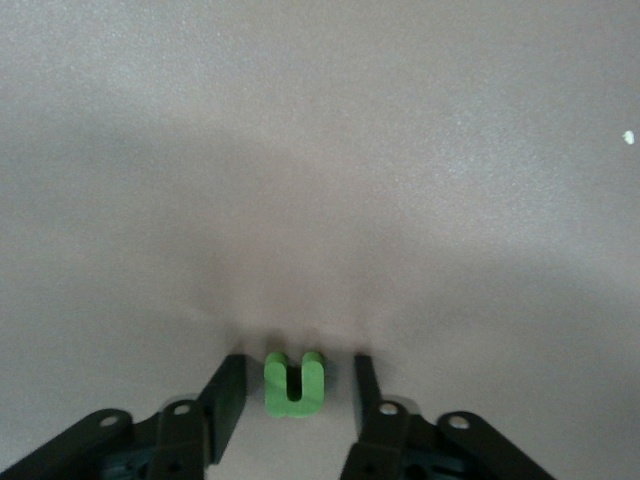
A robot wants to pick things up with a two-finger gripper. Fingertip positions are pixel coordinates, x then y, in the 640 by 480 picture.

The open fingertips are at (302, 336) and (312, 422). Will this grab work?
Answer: Yes

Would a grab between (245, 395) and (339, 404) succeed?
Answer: Yes

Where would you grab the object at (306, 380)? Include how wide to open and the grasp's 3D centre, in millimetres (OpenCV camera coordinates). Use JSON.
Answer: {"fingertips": [[237, 383], [353, 380]], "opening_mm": 46, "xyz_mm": [-11, 54, 152]}

